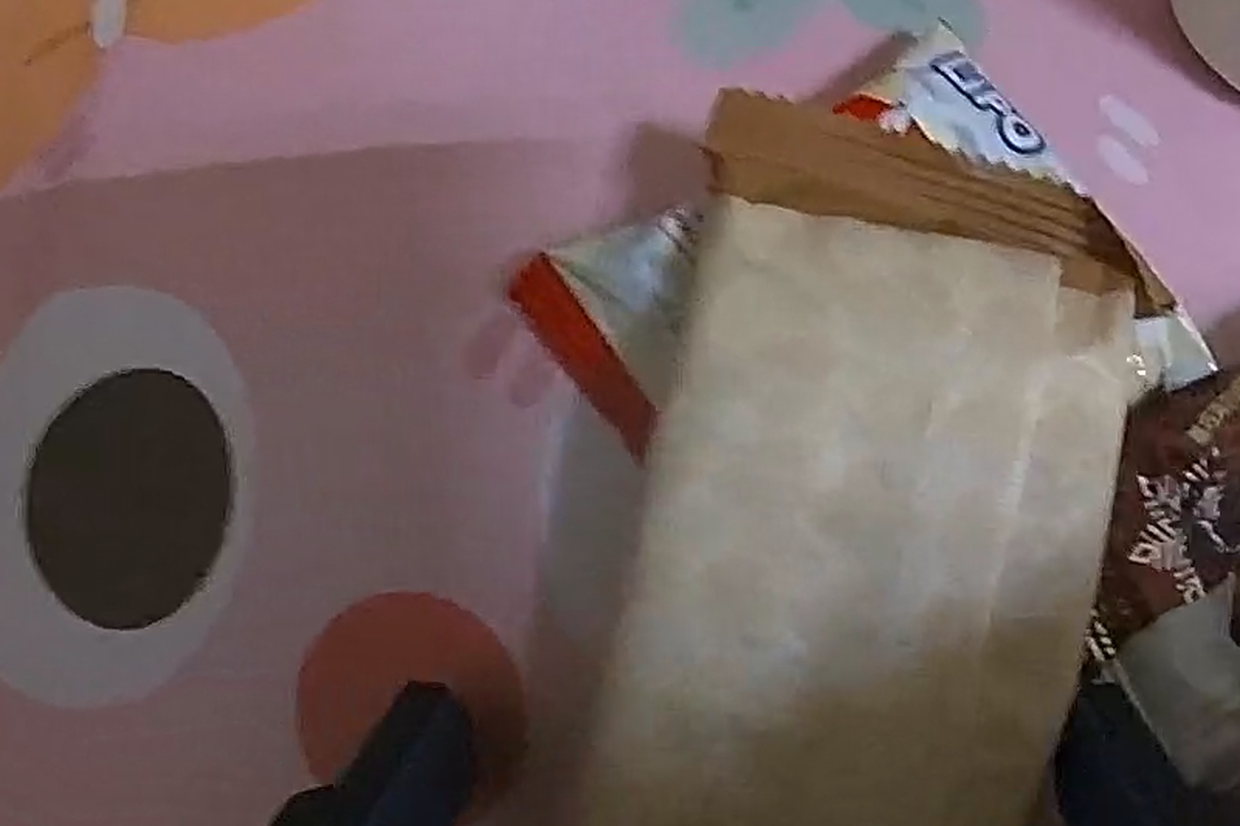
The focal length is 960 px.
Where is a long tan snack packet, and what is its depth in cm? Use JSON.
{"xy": [865, 519], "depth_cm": 10.5}
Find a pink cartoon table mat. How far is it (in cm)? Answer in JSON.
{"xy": [214, 209], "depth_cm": 13.6}
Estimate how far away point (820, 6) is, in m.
0.15
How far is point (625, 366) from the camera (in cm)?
12.4
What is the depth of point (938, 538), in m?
0.10
